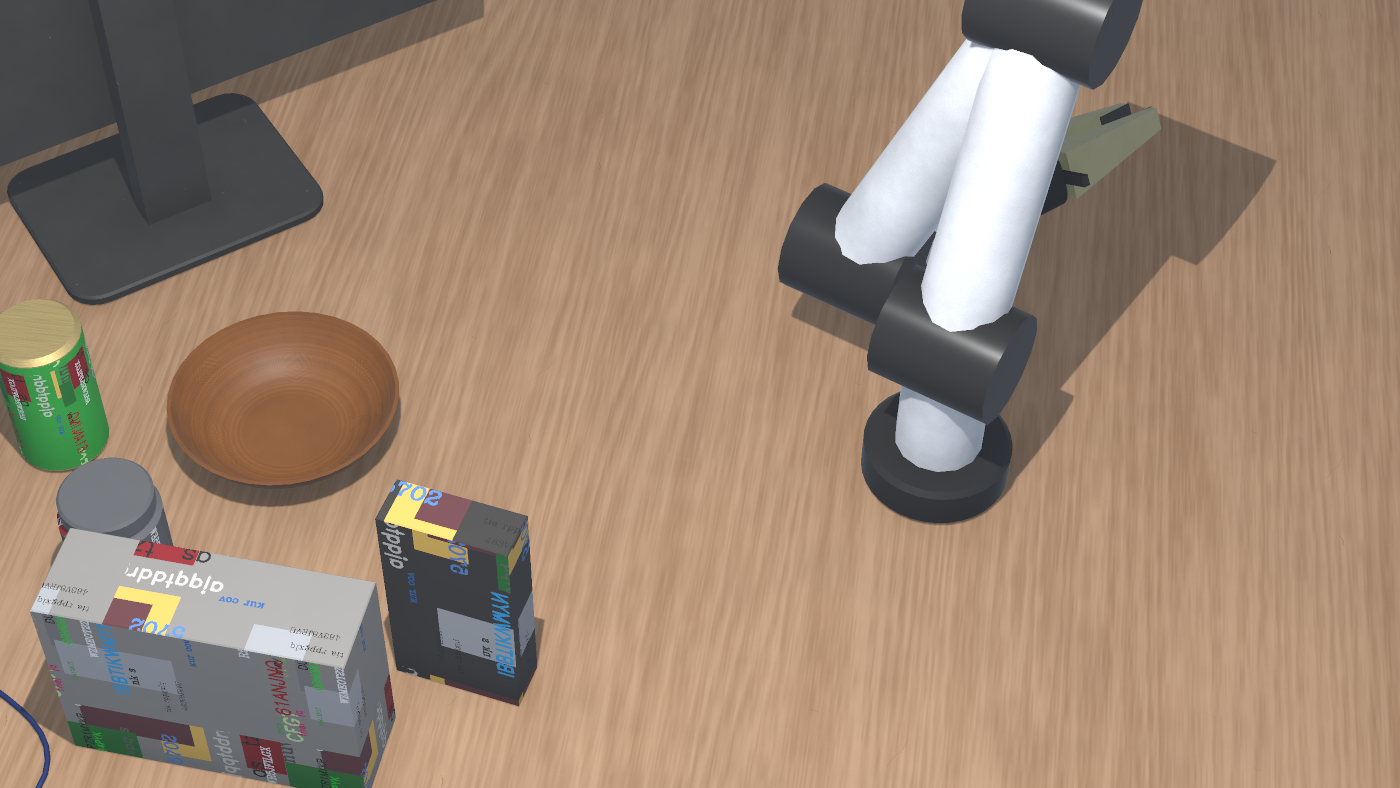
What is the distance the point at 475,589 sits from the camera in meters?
1.496

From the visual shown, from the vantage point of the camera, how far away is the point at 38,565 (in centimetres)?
165.6

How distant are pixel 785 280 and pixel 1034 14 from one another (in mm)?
349

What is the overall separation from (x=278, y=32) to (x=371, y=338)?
0.912ft

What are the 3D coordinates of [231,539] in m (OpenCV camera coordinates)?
(-0.337, 0.105, 1.674)

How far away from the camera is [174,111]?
5.919ft

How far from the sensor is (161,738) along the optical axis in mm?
1526

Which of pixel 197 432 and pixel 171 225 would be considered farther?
pixel 171 225

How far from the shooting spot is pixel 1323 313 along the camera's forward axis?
184.0 centimetres

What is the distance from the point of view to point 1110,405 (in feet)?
5.815

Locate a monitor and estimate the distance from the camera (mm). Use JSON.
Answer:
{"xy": [164, 169], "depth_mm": 1838}

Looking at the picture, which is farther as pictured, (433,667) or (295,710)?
(433,667)

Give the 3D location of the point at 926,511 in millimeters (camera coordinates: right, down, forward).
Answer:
(164, 85, 1681)

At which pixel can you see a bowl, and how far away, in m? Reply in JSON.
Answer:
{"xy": [283, 399], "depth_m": 1.757}

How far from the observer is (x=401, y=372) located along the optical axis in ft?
5.846

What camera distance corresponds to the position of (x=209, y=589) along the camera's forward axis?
1.454 meters

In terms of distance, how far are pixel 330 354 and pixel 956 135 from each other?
51.7cm

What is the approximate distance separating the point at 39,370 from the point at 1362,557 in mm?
951

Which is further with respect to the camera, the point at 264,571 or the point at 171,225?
the point at 171,225
